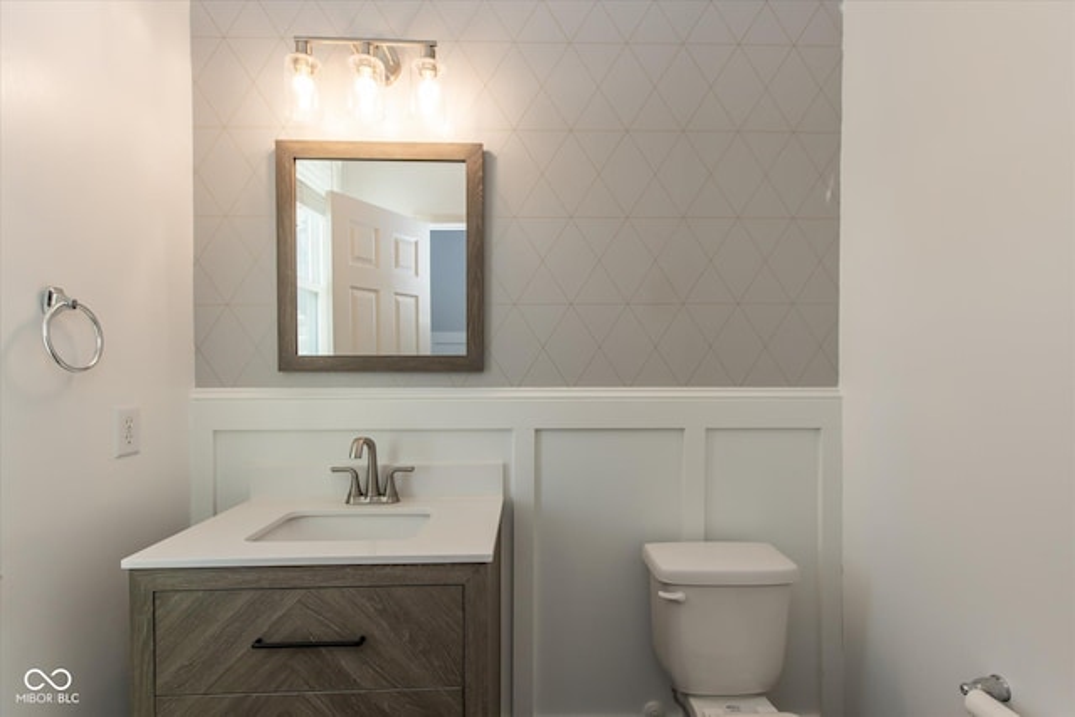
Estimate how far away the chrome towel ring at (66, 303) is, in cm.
113.3
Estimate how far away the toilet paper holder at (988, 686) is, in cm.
114.6
